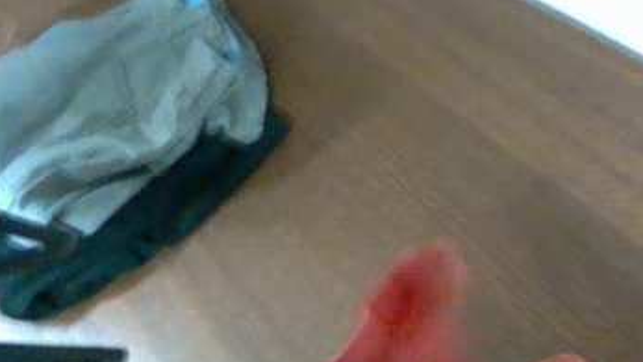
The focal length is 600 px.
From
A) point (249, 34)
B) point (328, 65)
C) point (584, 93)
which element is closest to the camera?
point (584, 93)

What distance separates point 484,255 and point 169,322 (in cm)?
25.8

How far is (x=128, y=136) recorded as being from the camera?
51.6 cm

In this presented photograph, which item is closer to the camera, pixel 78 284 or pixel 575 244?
pixel 575 244

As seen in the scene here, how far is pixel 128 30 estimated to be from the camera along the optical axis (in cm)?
60.9

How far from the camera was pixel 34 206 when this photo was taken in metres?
0.522

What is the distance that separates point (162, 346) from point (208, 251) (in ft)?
0.279

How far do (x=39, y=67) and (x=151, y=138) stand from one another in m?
0.161

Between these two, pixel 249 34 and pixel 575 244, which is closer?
pixel 575 244

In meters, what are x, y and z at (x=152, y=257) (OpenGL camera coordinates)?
(-0.146, -0.066, -0.539)

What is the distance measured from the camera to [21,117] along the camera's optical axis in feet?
1.863

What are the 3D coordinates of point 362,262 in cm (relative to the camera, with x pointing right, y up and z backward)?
(3.3, -6.5, -47.6)

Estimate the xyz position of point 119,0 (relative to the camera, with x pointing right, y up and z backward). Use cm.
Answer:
(-25.0, 22.4, -77.2)

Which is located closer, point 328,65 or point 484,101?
point 484,101

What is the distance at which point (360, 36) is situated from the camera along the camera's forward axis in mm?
614

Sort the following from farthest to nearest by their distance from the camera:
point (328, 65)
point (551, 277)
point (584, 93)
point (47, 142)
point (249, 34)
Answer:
point (249, 34) → point (328, 65) → point (47, 142) → point (584, 93) → point (551, 277)

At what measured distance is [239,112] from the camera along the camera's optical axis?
55.9 centimetres

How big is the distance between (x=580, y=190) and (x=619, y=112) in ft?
0.273

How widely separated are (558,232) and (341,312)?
0.175m

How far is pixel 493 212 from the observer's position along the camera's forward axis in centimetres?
46.5

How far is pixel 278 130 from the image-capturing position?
56.9 centimetres

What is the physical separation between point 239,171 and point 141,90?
118 mm

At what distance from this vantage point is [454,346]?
1.373 ft
